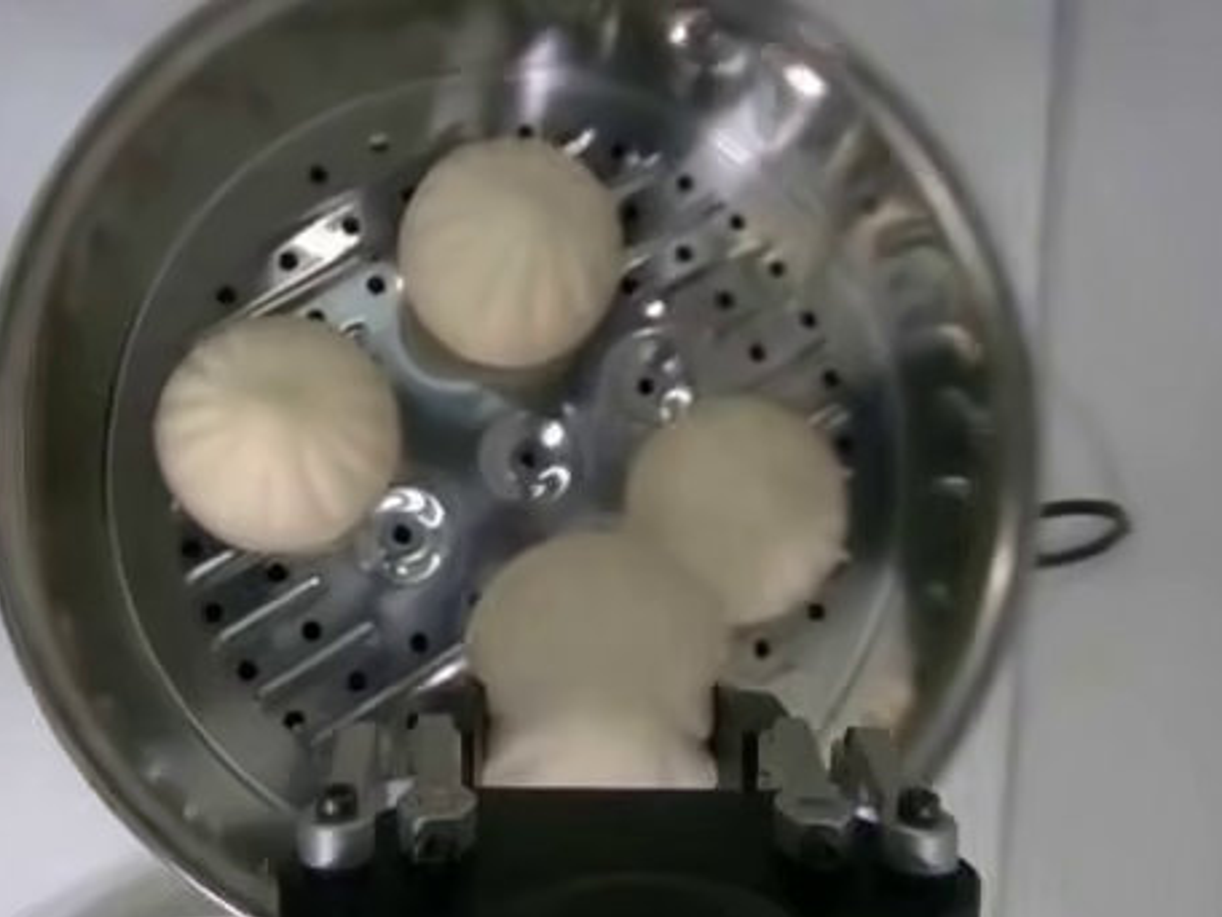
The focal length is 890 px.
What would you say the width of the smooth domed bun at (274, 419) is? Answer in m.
0.070
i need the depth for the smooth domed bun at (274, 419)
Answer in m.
0.260
